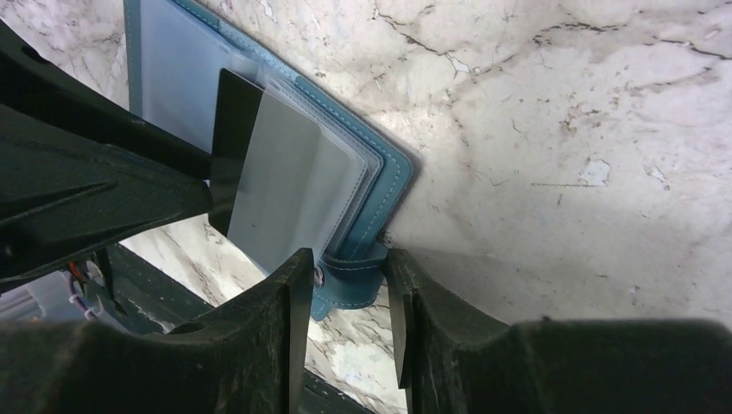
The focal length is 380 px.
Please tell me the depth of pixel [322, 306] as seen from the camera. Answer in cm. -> 18.3 centimeters
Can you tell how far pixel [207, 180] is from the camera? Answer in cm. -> 18.2 centimeters
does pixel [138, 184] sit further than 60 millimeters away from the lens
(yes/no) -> yes
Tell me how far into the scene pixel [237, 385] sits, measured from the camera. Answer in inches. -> 2.3 inches
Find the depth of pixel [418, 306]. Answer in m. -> 0.088 meters
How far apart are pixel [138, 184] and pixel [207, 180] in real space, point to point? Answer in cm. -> 4.0 centimeters
